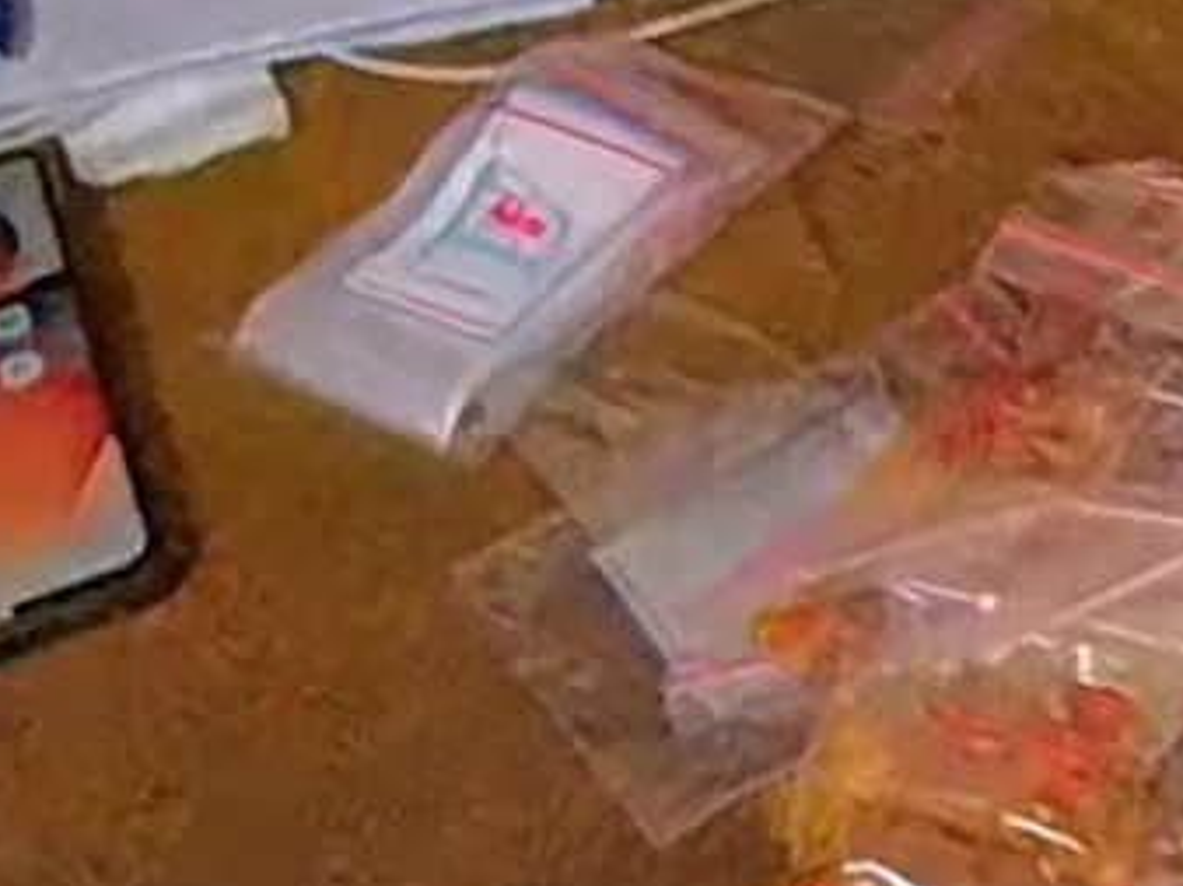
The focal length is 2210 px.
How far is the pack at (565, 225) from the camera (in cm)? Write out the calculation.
Edge pixels: (238, 356), (828, 117)
True size ≈ 16.8 cm
Size in the image = √((828 − 238)² + (356 − 117)²) = 637 px
Distance from the camera = focal length × true size ÷ size in the image = 2210 × 16.8 ÷ 637 = 58.3 cm
